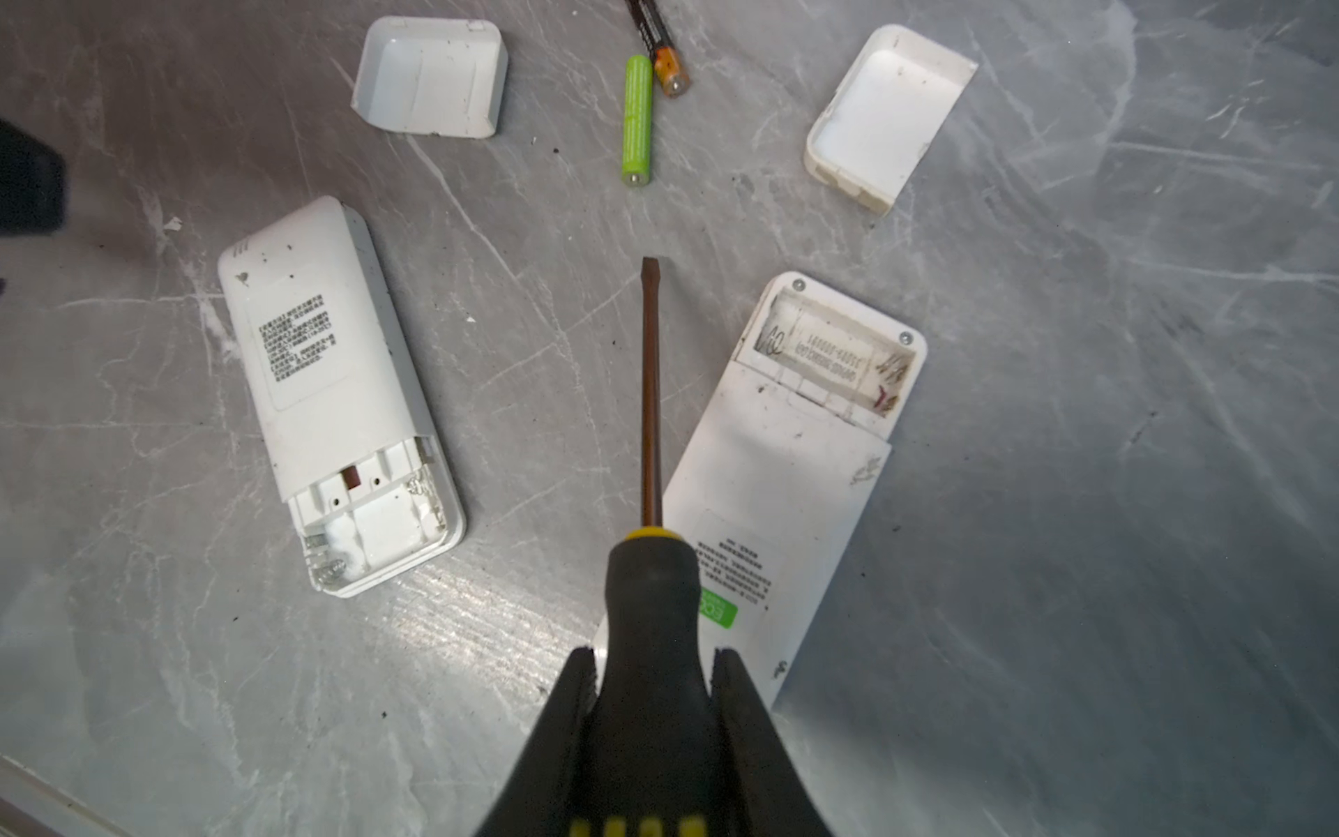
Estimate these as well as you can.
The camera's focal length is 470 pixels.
If you push the remotes toward the centre of the photo, on which side of it are you, left or right?
Answer:
Left.
Was the camera aimed too far left to have the remotes centred?
Answer:
No.
